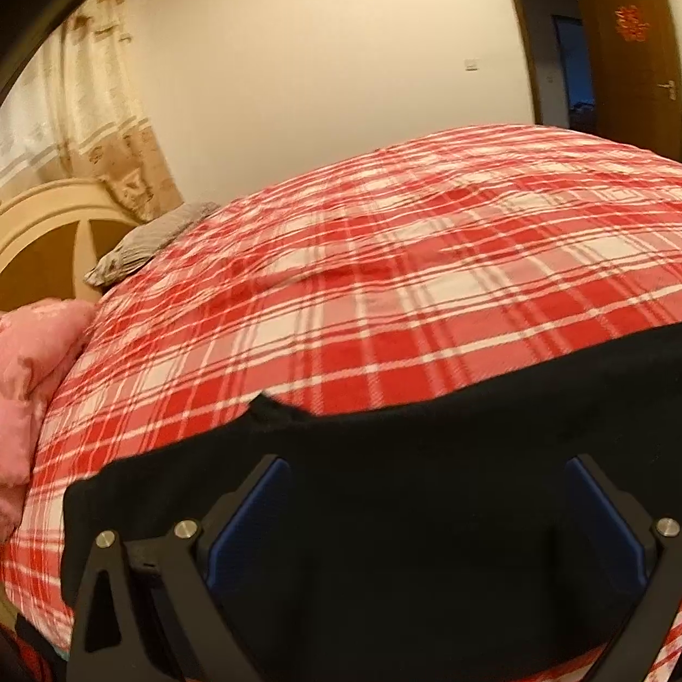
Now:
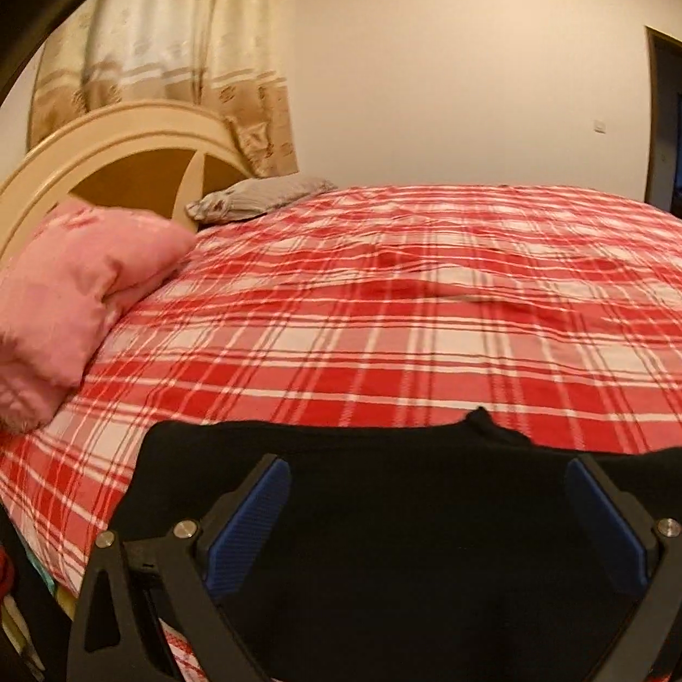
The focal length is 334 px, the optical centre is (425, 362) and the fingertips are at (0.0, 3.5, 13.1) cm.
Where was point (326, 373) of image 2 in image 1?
[172, 398]
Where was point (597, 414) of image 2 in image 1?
[406, 360]
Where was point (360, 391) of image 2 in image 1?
[192, 406]
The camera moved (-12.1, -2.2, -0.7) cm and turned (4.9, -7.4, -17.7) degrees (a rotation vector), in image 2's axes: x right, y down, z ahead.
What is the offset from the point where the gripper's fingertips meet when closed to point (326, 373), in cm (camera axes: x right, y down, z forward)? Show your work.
In image 1: (172, 398)
Lens distortion: too large to triangulate
Depth by eye ≈ 28.2 cm
Right of the camera ≈ -8.6 cm
Down from the camera ≈ 0.9 cm
From the fingertips = (right, down, depth) - fingertips = (-8.6, 0.9, 28.2) - (0.0, 3.5, 13.1) = (-8.6, -2.6, 15.1) cm
Between the fingers? no
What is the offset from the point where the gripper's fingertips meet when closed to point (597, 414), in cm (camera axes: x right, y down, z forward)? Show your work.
In image 1: (406, 360)
Lens distortion: too large to triangulate
Depth by eye ≈ 23.4 cm
Right of the camera ≈ 13.5 cm
Down from the camera ≈ 4.1 cm
From the fingertips = (right, down, depth) - fingertips = (13.5, 4.1, 23.4) - (0.0, 3.5, 13.1) = (13.5, 0.6, 10.3) cm
Between the fingers? no
